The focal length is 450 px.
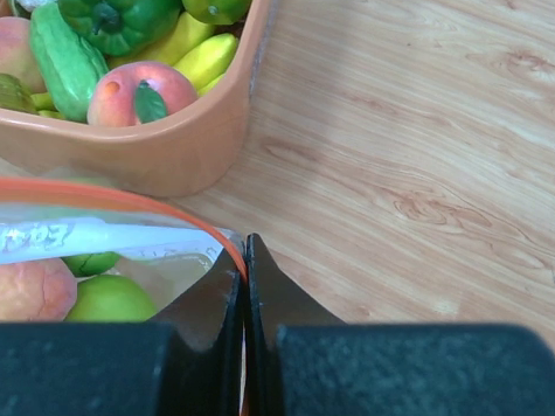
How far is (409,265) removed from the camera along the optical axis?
0.386 meters

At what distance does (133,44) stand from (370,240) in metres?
0.246

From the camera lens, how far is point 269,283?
0.336ft

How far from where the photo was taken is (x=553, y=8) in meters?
0.468

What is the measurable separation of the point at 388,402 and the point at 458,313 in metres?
0.376

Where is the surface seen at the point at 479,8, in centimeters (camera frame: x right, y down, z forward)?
(20.8, -20.6, 46.8)

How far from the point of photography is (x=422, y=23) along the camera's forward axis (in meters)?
0.461

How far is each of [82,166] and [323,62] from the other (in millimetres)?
255

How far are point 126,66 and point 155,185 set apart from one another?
92 millimetres

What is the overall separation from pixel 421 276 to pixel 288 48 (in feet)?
0.824

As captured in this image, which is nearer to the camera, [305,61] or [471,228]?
[471,228]

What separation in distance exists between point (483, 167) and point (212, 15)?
27.1 centimetres

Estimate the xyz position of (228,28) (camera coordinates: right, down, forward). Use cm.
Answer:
(-3.8, -13.9, 34.2)

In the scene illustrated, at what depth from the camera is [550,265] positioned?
38.7 centimetres

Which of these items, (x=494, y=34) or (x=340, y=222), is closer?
(x=340, y=222)

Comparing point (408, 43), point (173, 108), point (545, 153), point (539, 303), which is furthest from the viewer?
point (408, 43)

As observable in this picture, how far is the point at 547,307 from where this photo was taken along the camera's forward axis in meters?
0.377

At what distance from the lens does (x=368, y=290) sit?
14.93 inches

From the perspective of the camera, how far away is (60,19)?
12.80 inches

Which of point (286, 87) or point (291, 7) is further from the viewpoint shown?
point (291, 7)

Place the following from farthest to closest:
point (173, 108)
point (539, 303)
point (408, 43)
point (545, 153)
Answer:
1. point (408, 43)
2. point (545, 153)
3. point (539, 303)
4. point (173, 108)

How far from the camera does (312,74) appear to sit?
44.2cm

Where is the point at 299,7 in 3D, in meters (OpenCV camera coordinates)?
(0.023, -0.210, 0.467)
